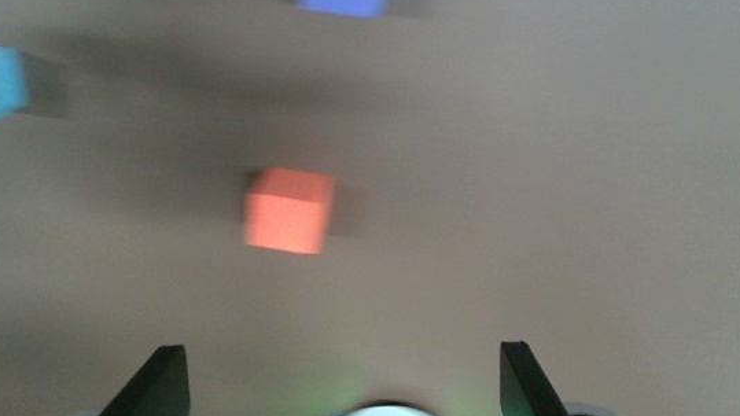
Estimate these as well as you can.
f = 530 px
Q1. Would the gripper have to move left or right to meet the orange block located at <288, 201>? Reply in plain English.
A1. The lateral correction needed for the orange block located at <288, 201> is to the left.

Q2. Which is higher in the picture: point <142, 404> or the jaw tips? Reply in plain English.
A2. The jaw tips are higher in the picture.

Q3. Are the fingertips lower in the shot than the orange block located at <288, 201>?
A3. Yes.

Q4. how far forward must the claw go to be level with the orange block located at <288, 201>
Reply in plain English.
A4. The gripper's remaining advance to be level with the orange block located at <288, 201> is 35 centimeters.

